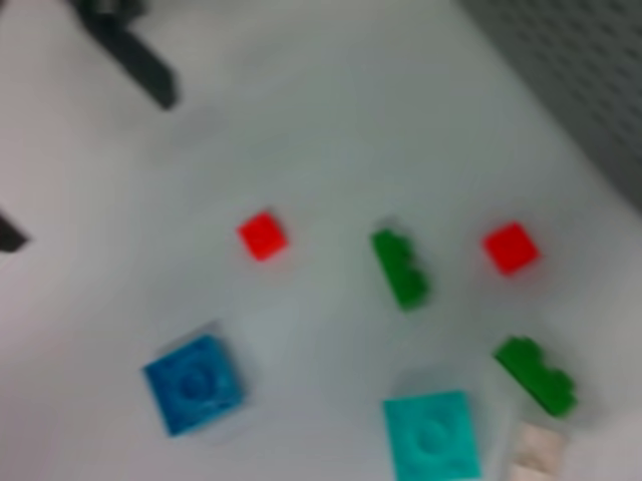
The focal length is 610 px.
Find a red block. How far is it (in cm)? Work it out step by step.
Pixel: (512, 250)
Endpoints: (500, 229), (522, 267)
Size in pixels = sqrt((522 - 500)^2 + (267 - 229)^2) = 44 px
True size: about 1.7 cm
Distance from the camera = focal length * true size / size in pixels = 610 * 1.7 / 44 = 23.6 cm
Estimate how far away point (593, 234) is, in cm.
24.7
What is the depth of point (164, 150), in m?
0.291
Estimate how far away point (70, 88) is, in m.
0.308
